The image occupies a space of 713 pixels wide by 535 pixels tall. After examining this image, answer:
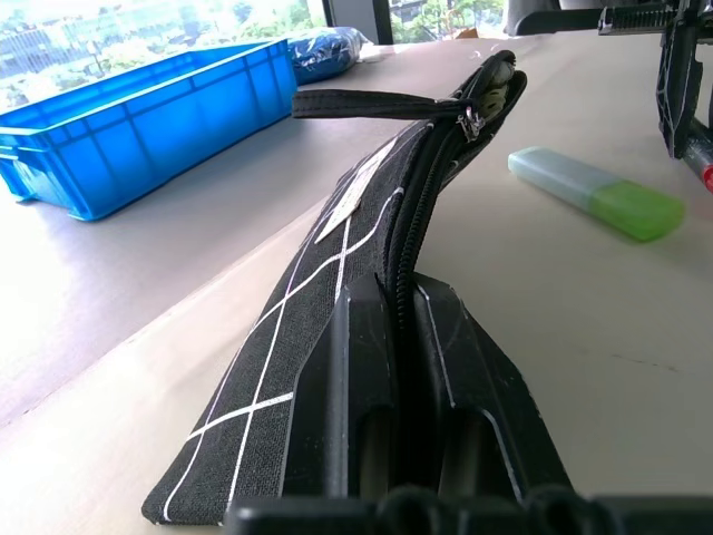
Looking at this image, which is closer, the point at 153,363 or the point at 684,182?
the point at 153,363

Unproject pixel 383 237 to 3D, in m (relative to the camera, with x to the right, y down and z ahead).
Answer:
(0.006, -0.007, 0.100)

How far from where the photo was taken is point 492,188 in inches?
10.91

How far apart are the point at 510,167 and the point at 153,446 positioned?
255 mm

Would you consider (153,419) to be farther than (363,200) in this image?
Yes

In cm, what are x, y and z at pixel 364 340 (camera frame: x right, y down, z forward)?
(0.1, 1.1, 6.6)

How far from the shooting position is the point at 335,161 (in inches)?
15.04

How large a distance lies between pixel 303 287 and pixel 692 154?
9.42 inches

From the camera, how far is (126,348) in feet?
0.724

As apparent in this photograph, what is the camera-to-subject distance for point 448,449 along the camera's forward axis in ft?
0.204

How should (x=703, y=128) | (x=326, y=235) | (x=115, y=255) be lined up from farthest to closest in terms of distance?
1. (x=115, y=255)
2. (x=703, y=128)
3. (x=326, y=235)

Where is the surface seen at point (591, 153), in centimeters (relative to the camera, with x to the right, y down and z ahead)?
(15.7, -7.7, 29.2)

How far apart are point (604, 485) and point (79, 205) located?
426 millimetres

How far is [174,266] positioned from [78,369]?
0.087 metres

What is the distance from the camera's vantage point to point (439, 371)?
6.4 cm

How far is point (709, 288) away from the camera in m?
0.181

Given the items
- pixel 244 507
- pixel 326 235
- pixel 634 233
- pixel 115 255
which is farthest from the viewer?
pixel 115 255

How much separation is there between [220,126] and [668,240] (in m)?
0.420

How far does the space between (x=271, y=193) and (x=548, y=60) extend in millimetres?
374

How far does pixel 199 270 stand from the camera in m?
0.271

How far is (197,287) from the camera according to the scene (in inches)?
10.10

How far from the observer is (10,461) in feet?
0.573

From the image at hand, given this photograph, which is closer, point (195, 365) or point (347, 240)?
point (347, 240)
